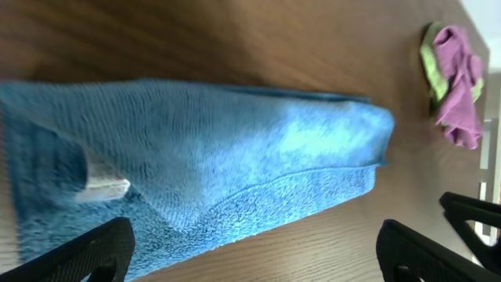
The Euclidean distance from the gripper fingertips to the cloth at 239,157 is 7 centimeters.
